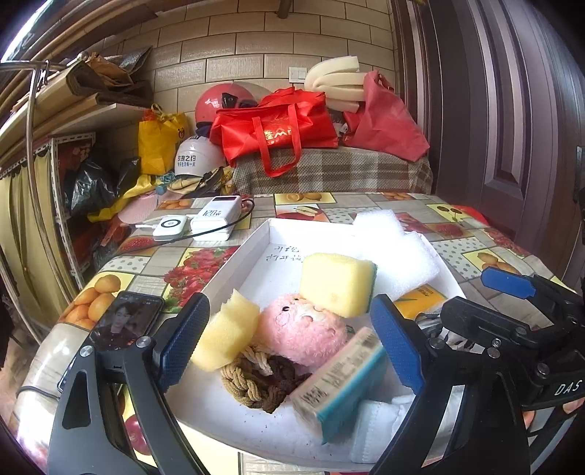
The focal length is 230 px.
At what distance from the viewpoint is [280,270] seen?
0.950ft

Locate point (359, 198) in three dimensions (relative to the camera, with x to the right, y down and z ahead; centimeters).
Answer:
(19.5, -11.5, 59.5)

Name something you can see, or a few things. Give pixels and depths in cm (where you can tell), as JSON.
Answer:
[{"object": "yellow sponge", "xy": [338, 283], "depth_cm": 16.1}, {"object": "handwriting", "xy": [285, 255], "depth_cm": 32.4}, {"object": "braided rope", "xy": [252, 376]}, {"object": "phone", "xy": [124, 322], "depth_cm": 17.7}, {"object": "pink plush toy", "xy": [301, 331], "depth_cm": 14.7}]

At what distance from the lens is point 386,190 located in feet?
2.372

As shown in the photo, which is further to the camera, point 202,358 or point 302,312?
point 302,312

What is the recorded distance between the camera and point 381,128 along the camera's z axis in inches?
25.60

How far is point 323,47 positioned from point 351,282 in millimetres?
1140

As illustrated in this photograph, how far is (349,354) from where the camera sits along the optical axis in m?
0.120

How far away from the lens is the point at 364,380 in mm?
105

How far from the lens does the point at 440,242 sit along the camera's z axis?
36.5 centimetres

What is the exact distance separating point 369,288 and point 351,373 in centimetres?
7.0

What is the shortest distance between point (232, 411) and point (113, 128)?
1.214m

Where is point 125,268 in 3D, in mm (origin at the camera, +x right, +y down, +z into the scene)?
(-247, 44, 273)

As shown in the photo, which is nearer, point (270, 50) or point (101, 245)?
point (101, 245)

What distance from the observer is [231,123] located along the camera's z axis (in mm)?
635

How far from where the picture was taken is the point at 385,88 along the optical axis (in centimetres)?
61.5

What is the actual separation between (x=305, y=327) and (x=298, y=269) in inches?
5.67
